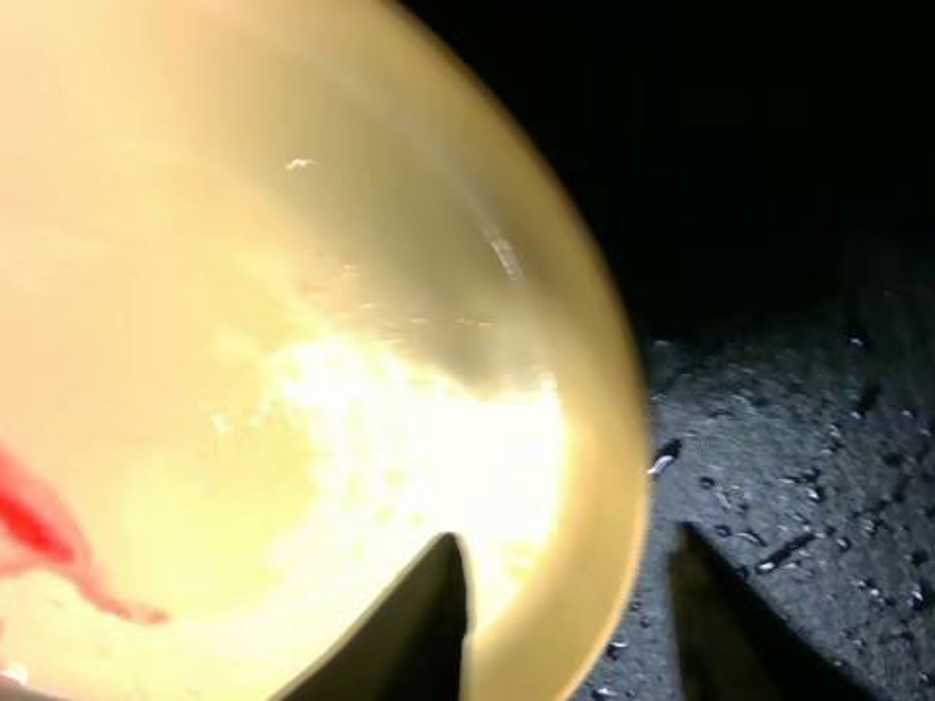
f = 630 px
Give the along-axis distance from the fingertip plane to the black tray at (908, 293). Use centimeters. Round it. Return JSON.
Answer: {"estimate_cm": 3}
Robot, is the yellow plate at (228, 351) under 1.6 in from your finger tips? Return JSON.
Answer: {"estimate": false}
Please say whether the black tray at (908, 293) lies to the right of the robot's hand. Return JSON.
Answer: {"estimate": true}
